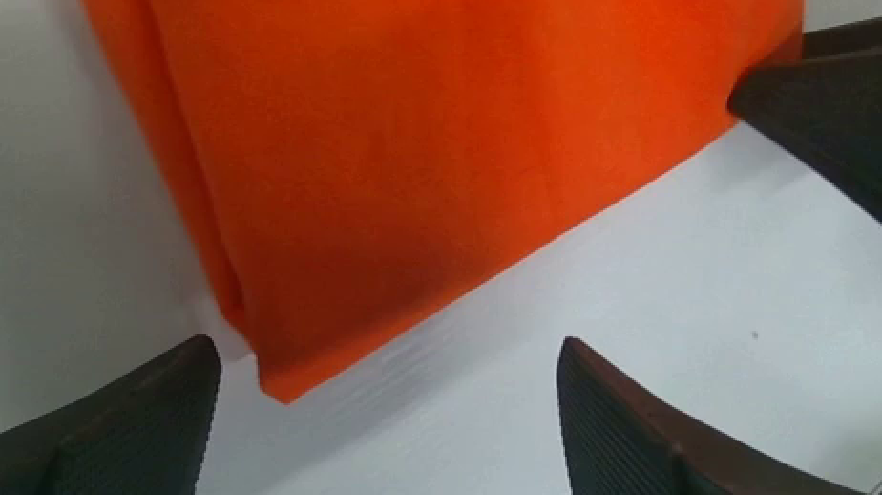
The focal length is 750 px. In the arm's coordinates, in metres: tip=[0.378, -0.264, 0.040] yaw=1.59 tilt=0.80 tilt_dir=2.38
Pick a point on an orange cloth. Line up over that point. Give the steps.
Orange cloth: pixel (409, 33)
Where the gripper would land: (347, 326)
Error right in the image ≈ 0.014 m
Error up in the image ≈ 0.059 m
Image right, in the arm's axes = (cos(yaw), sin(yaw)) = (cos(1.59), sin(1.59)) = (-0.019, 1.000)
Image up, in the arm's axes = (-sin(yaw), cos(yaw)) = (-1.000, -0.019)
Move = error right × image right + error up × image up = 0.014 × (-0.019, 1.000) + 0.059 × (-1.000, -0.019) = (-0.059, 0.013) m
New position = tip + move = (0.378, -0.264) + (-0.059, 0.013) = (0.319, -0.251) m
Length of the move = √((-0.059)² + 0.013²) = 0.060 m
Lined up before the move (within 0.02 m)? 0.060 ≥ 0.02, so no
